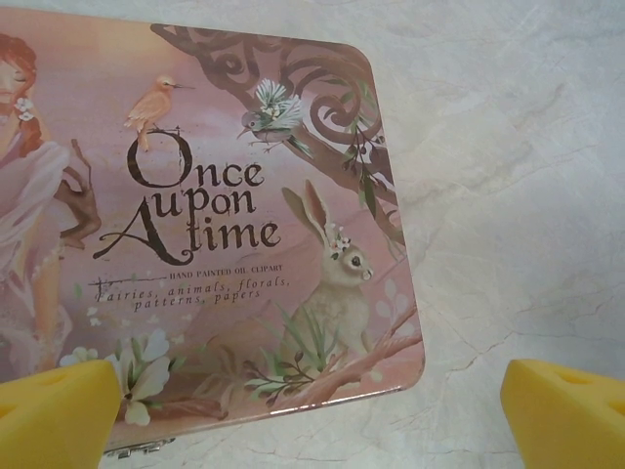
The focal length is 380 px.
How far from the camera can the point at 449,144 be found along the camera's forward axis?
32.1 cm

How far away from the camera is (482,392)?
26.9 cm

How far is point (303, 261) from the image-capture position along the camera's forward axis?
16.8cm

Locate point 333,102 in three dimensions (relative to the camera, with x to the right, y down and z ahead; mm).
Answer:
(14, -68, 194)

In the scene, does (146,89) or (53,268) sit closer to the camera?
(53,268)

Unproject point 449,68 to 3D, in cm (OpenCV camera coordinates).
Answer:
(13.0, -15.1, 34.5)

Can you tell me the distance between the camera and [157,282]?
14.9 centimetres

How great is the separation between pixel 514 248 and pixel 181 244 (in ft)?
0.886

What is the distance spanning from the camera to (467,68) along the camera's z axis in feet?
1.154

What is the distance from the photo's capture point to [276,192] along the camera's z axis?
173 millimetres

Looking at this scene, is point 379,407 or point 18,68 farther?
point 379,407

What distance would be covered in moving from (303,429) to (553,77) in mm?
405

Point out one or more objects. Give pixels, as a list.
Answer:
- small metal clasp [132, 450]

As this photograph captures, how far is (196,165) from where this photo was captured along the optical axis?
16.6 cm

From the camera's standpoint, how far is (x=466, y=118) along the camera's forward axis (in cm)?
33.4

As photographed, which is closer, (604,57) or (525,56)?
(525,56)

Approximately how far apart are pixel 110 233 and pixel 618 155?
1.508ft

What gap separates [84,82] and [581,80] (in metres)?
0.458
